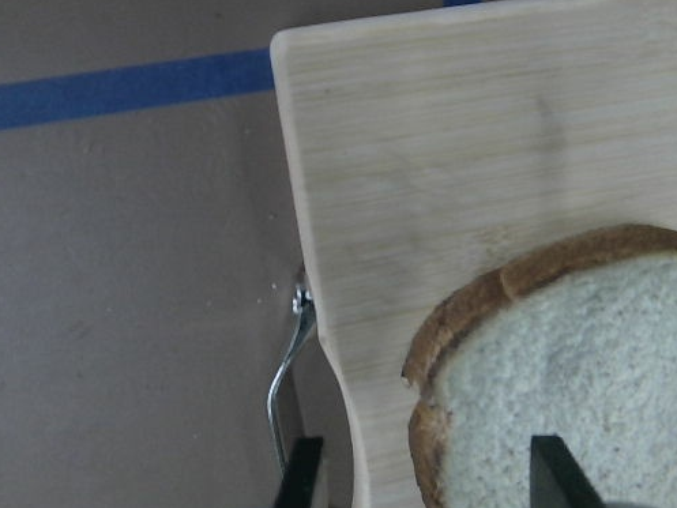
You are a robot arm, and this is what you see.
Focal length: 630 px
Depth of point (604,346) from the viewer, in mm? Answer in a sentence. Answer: Relative to the camera, point (604,346) sits at a depth of 169 millimetres.
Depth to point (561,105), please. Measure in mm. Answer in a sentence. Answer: The range from the camera to point (561,105) is 153 millimetres.
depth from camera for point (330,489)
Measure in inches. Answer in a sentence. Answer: The camera sees point (330,489) at a depth of 8.2 inches.
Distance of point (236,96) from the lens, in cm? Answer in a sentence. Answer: The camera is separated from point (236,96) by 15.4 centimetres.
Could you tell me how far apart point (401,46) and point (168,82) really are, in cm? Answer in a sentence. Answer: The distance from point (401,46) to point (168,82) is 5.5 centimetres.
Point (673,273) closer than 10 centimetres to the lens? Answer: no
